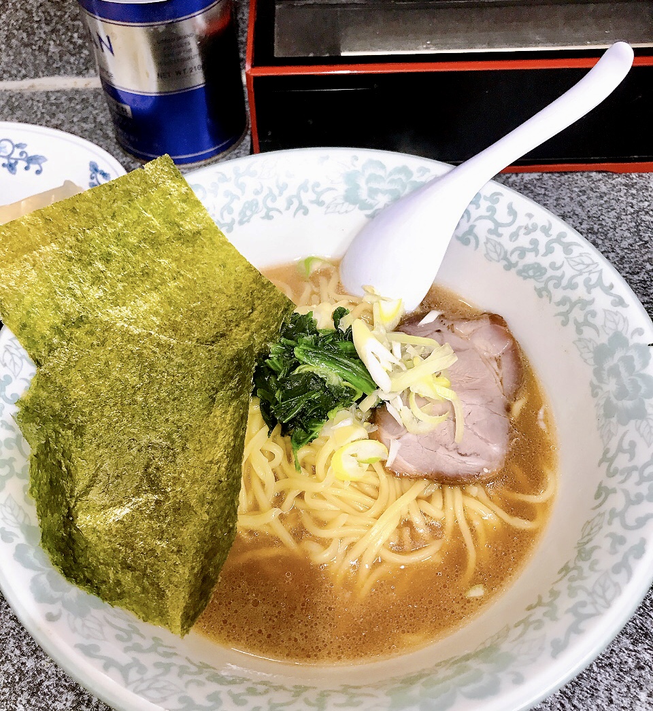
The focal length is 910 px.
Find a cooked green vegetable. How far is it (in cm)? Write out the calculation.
Location: (309, 376)
Edges: (281, 429), (346, 310)
Apparent span = √((346 - 281)² + (429 - 310)²) = 136 px
Real span ≈ 4.6 cm
Distance from the camera = focal length · real span / apparent span = 910 · 4.6 / 136 = 30.8 cm
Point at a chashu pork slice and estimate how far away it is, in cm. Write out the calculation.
Location: (478, 400)
Edges: (438, 480), (494, 313)
Apparent span = √((494 - 438)² + (480 - 313)²) = 176 px
Real span ≈ 6.1 cm
Distance from the camera = focal length · real span / apparent span = 910 · 6.1 / 176 = 31.5 cm
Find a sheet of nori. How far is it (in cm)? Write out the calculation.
Location: (138, 466)
Edges: (125, 327), (153, 622)
Apparent span = √((153 - 125)² + (622 - 327)²) = 296 px
Real span ≈ 9.0 cm
Distance from the camera = focal length · real span / apparent span = 910 · 9.0 / 296 = 27.7 cm
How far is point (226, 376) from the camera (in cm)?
29.6
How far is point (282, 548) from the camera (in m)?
0.298
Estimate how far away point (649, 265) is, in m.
0.351
